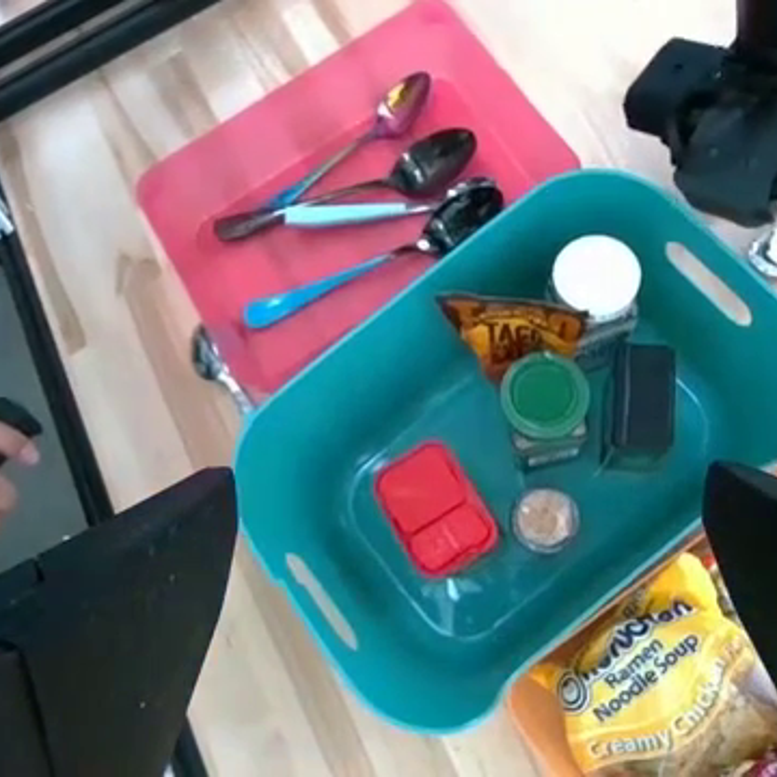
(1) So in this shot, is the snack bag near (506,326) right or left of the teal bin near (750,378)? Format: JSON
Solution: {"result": "left"}
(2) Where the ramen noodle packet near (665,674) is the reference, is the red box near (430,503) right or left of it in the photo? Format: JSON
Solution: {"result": "left"}
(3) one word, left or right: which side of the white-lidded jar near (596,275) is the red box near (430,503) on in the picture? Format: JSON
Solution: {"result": "left"}
